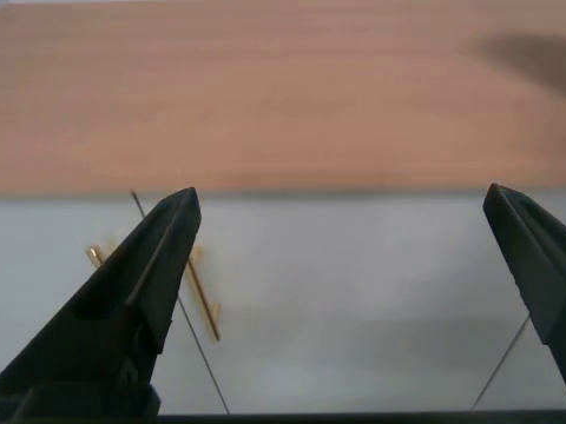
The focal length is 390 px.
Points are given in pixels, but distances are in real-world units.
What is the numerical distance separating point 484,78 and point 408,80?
0.083 m

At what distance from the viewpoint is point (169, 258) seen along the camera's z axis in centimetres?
10.4

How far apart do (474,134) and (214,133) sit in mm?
224

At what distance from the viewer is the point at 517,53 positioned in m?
0.448

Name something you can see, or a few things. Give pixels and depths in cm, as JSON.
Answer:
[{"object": "gold handle", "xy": [202, 299], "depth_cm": 39.6}]

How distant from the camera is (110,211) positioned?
0.315m

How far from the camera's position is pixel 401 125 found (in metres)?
0.333

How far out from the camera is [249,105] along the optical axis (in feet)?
1.248

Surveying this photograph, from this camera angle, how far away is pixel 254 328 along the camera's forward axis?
0.447 meters

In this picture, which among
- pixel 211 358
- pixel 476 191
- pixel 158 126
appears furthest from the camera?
pixel 211 358

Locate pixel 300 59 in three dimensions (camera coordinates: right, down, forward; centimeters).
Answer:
(2.1, -18.6, 46.7)

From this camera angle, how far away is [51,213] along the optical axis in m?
0.321

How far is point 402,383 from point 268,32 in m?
0.559

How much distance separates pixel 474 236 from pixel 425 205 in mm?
65

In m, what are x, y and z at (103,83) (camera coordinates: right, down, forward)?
(-0.200, -0.145, 0.448)

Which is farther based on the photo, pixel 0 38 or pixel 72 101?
pixel 0 38

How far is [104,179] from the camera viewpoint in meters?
0.304

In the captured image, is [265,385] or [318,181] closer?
[318,181]
